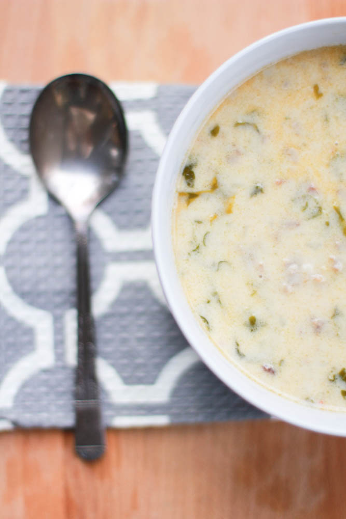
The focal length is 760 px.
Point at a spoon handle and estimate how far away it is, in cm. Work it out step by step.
Location: (87, 360)
Endpoints: (83, 221), (89, 458)
Apparent span = √((89 − 83)² + (458 − 221)²) = 237 px
True span ≈ 10.5 cm
Depth = focal length × true span ÷ apparent span = 760 × 10.5 ÷ 237 = 33.7 cm
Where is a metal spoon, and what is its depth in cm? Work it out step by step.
Location: (81, 185)
Endpoints: (75, 73), (88, 458)
Apparent span = √((88 − 75)² + (458 − 73)²) = 385 px
True span ≈ 17.4 cm
Depth = focal length × true span ÷ apparent span = 760 × 17.4 ÷ 385 = 34.3 cm
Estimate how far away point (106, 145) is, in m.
0.345
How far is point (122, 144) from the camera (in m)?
0.344
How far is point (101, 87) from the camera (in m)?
0.340
